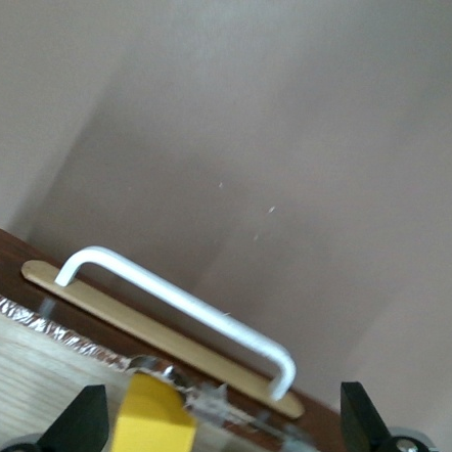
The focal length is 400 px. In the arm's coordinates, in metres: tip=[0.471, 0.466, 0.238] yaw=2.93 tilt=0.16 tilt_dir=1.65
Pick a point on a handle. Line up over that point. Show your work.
Handle: pixel (101, 256)
Spot straight below the gripper: (226, 243)
Offset right in the picture ≈ -0.074 m
Offset up in the picture ≈ 0.034 m (measured in the arm's xy plane; from this camera angle, the point appears below the landing spot)
Picture right, in the arm's axes = (cos(yaw), sin(yaw)) = (cos(2.93), sin(2.93)) = (-0.978, 0.210)
Picture up, in the arm's axes = (-sin(yaw), cos(yaw)) = (-0.210, -0.978)
Move = offset right · picture right + offset up · picture up = -0.074 · (-0.978, 0.210) + 0.034 · (-0.210, -0.978) = (0.065, -0.049) m
New position = tip + move = (0.471, 0.466) + (0.065, -0.049) = (0.536, 0.417) m
Length of the move = √(0.065² + (-0.049)²) = 0.081 m
Lined up to begin with (within 0.02 m)? 0.081 ≥ 0.02, so no
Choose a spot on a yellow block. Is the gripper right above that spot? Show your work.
Yellow block: pixel (153, 430)
Spot straight below the gripper: (226, 243)
Offset right in the picture ≈ -0.046 m
Offset up in the picture ≈ -0.069 m
Picture right, in the arm's axes = (cos(yaw), sin(yaw)) = (cos(2.93), sin(2.93)) = (-0.978, 0.210)
Picture up, in the arm's axes = (-sin(yaw), cos(yaw)) = (-0.210, -0.978)
Move = offset right · picture right + offset up · picture up = -0.046 · (-0.978, 0.210) + (-0.069) · (-0.210, -0.978) = (0.059, 0.058) m
New position = tip + move = (0.471, 0.466) + (0.059, 0.058) = (0.530, 0.524) m
Length of the move = √(0.059² + 0.058²) = 0.083 m
Lined up (within 0.02 m)? 0.083 ≥ 0.02, so no
